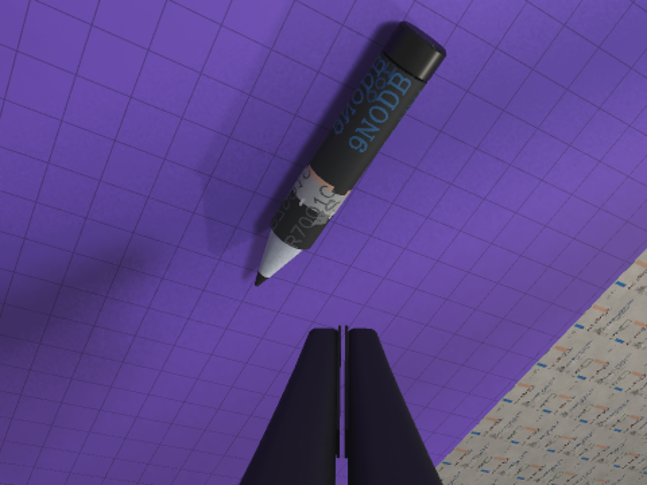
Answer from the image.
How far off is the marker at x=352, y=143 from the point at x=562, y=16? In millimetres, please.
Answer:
87 mm
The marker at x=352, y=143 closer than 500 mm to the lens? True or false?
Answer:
true
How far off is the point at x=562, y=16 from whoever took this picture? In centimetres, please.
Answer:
20.6 cm
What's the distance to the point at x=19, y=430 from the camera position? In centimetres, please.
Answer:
29.4 cm
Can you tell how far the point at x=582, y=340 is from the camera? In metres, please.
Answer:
1.713 m
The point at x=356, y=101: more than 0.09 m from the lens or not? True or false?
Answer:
true
